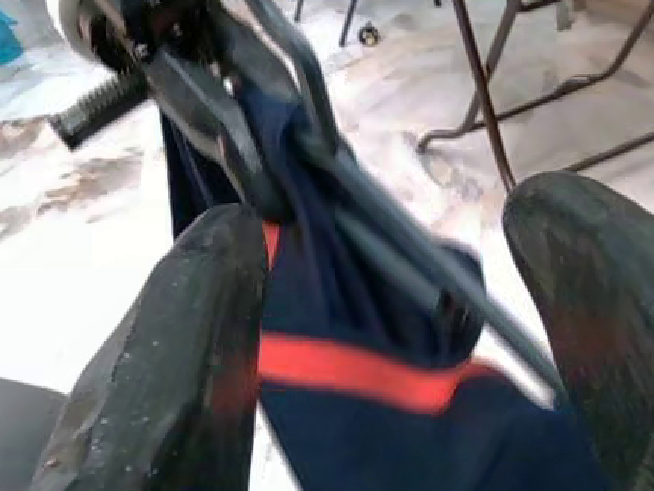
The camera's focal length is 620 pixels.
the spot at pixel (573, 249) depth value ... 3 inches
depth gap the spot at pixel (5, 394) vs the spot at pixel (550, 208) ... 9 inches
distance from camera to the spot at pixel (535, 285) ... 4 inches
